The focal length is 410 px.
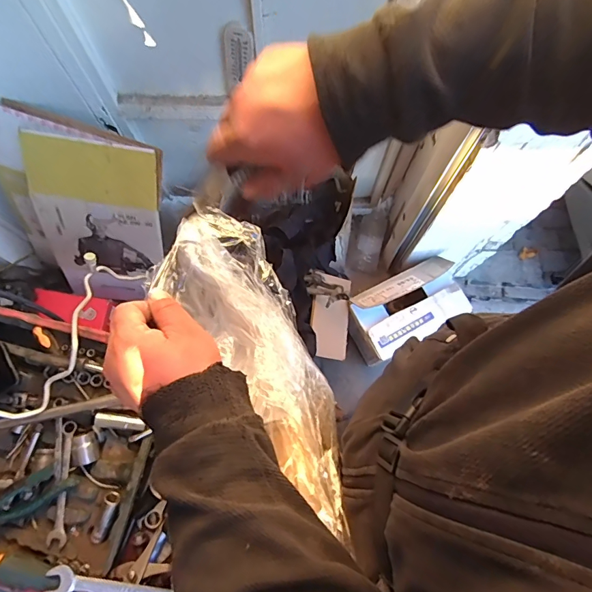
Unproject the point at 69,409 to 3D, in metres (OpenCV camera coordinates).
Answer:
(-0.359, 0.180, 0.645)

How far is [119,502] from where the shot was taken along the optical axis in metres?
0.629

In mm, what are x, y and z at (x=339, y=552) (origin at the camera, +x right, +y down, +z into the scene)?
(34, 196, 310)

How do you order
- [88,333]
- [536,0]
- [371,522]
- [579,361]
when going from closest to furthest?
[579,361], [536,0], [371,522], [88,333]

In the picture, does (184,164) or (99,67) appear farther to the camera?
(184,164)

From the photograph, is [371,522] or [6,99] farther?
[6,99]

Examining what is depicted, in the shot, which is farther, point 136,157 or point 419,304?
point 419,304

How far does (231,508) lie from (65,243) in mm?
1213

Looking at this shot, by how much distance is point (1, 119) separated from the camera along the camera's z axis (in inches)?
41.39

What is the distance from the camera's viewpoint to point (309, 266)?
4.206 feet

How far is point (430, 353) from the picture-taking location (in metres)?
0.411

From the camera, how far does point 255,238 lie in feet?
1.563

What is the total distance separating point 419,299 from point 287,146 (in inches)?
46.37

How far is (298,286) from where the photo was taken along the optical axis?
1264mm

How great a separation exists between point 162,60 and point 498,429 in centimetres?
108.4

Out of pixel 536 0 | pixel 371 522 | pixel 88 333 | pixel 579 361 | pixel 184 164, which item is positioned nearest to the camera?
pixel 579 361

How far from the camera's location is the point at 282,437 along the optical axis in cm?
38.1

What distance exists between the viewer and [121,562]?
634 mm

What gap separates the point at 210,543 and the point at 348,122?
31.1 cm

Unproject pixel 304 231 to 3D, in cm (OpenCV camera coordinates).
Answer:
(2.8, -20.9, 131.6)

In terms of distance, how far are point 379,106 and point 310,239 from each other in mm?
1017

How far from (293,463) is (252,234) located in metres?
0.252

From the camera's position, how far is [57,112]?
110.0 cm
